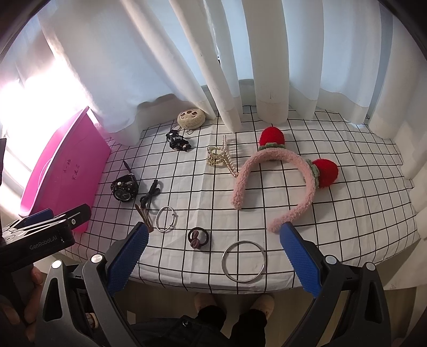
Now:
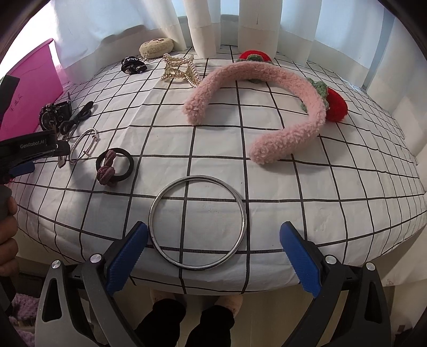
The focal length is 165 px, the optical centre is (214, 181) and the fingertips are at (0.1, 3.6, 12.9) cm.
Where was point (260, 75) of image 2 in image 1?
[275, 157]
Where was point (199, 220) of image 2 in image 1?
[245, 261]
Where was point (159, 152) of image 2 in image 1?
[221, 227]
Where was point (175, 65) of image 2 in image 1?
[217, 157]
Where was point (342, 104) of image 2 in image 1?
[332, 175]
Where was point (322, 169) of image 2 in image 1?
[310, 227]
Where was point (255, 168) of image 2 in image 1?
[271, 233]
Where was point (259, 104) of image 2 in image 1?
[274, 185]
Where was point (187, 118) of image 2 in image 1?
[233, 207]
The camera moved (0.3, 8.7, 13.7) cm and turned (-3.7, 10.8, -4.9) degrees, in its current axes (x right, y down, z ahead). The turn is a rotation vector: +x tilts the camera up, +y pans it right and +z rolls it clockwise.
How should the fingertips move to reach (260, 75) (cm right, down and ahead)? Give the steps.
In image 1: (275, 157)
Lens distortion: too large to triangulate
Estimated depth ≈ 18.7 cm
Right of the camera ≈ 6.3 cm
Down from the camera ≈ -14.6 cm
Offset = (right, down, depth) − fingertips = (6.3, -14.6, 18.7) − (0.1, 3.6, 12.9) = (6.2, -18.2, 5.8) cm
Between the fingers? no
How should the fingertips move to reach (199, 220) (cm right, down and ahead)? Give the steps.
In image 1: (245, 261)
Lens distortion: too large to triangulate
Estimated depth ≈ 11.5 cm
Right of the camera = (x − centre x) × depth ÷ focal length = (199 − 214) × 11.5 ÷ 165 = -1.0 cm
Down from the camera = (y − centre y) × depth ÷ focal length = (220 − 181) × 11.5 ÷ 165 = 2.7 cm
Offset = (right, down, depth) − fingertips = (-1.0, 2.7, 11.5) − (0.1, 3.6, 12.9) = (-1.1, -0.9, -1.4) cm
Between the fingers? maybe
